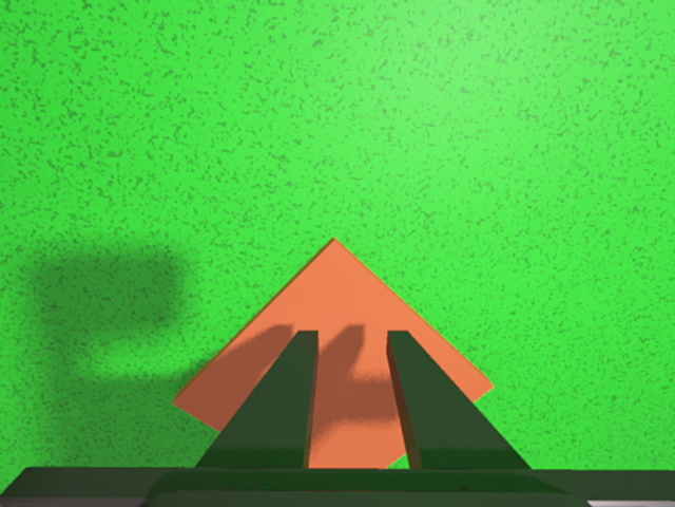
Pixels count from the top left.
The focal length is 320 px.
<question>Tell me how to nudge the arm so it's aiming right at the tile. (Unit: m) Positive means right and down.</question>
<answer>(-0.002, 0.026)</answer>
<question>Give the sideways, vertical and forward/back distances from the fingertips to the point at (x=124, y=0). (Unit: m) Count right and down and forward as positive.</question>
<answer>(-0.070, -0.103, 0.027)</answer>
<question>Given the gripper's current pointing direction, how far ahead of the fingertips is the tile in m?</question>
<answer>0.022</answer>
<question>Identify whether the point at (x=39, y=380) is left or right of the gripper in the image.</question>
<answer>left</answer>
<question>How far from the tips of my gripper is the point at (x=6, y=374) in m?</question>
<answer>0.154</answer>
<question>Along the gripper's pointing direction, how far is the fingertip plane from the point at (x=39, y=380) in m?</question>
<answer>0.020</answer>
